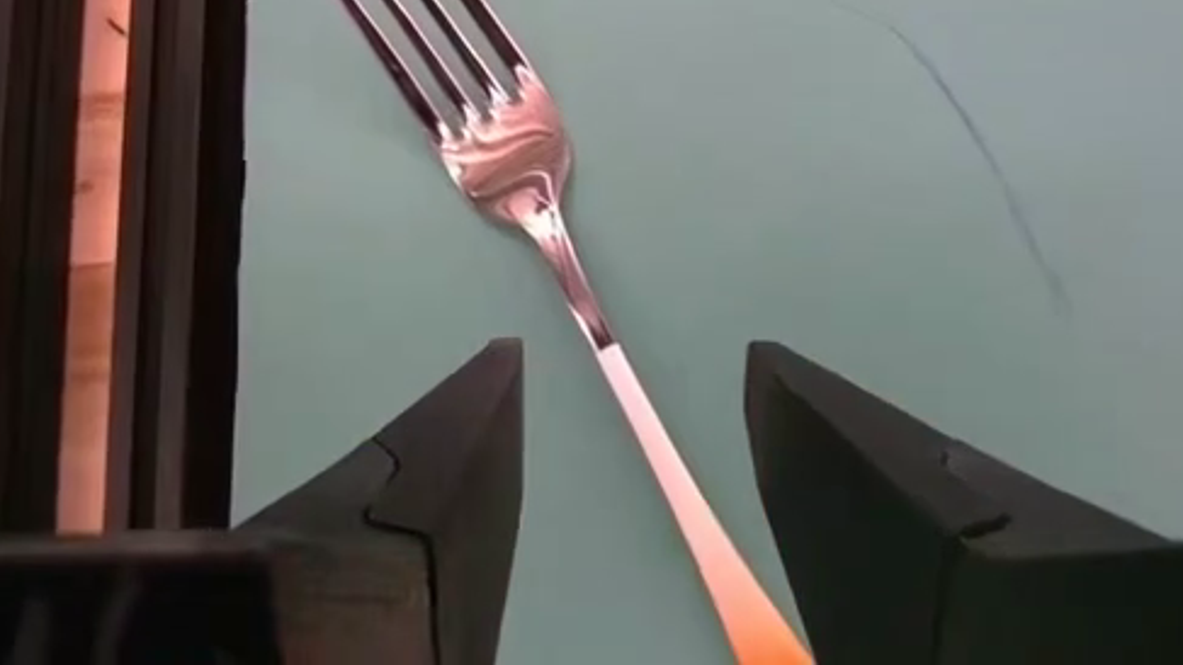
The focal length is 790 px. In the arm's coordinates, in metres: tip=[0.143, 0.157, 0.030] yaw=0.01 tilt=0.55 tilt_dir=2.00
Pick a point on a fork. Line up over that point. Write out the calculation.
Fork: at (501, 141)
Going straight down, the gripper lands at: (670, 367)
Offset right in the picture ≈ -0.032 m
Offset up in the picture ≈ 0.043 m
Picture right, in the arm's axes = (cos(yaw), sin(yaw)) = (cos(0.01), sin(0.01)) = (1.000, 0.010)
Picture up, in the arm's axes = (-sin(yaw), cos(yaw)) = (-0.010, 1.000)
Move = offset right * picture right + offset up * picture up = -0.032 * (1.000, 0.010) + 0.043 * (-0.010, 1.000) = (-0.032, 0.043) m
New position = tip + move = (0.143, 0.157) + (-0.032, 0.043) = (0.111, 0.200) m
Length of the move = sqrt((-0.032)^2 + 0.043^2) = 0.054 m
Lined up already (within 0.02 m)? 0.054 >= 0.02, so no
